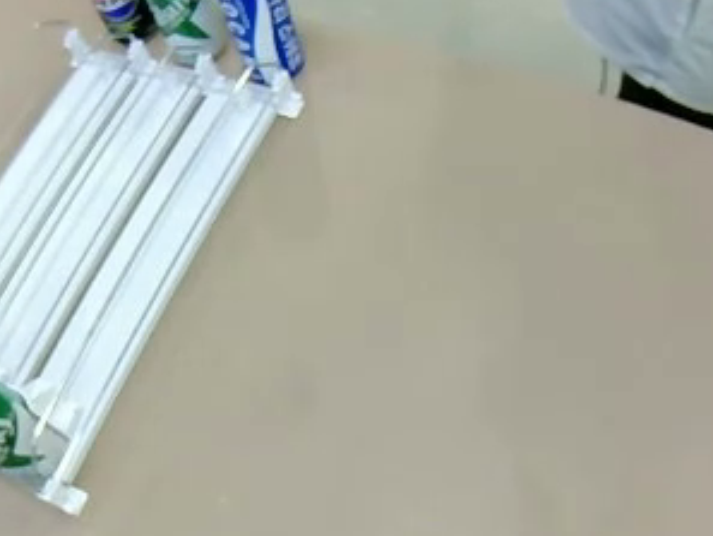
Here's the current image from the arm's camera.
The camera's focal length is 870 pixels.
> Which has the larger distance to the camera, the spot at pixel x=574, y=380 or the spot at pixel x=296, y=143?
spot at pixel x=296, y=143
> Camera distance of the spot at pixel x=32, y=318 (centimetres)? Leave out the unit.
66.5
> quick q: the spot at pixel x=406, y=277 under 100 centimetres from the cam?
yes
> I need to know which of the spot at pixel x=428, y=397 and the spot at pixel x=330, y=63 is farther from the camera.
spot at pixel x=330, y=63
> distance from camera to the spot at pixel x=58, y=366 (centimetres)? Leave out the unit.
64.0
